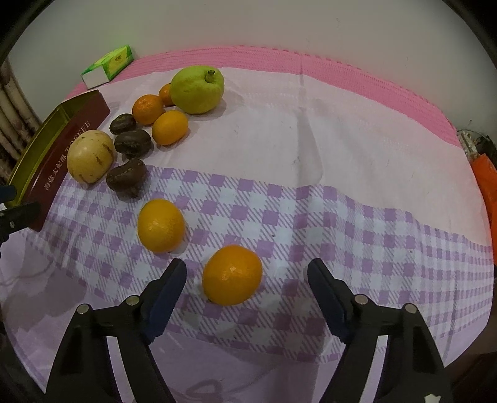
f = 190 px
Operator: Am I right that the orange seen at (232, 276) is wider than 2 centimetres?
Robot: Yes.
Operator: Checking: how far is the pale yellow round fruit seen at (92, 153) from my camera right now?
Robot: Around 14.0 centimetres.
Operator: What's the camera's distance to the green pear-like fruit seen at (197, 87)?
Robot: Around 16.2 centimetres.
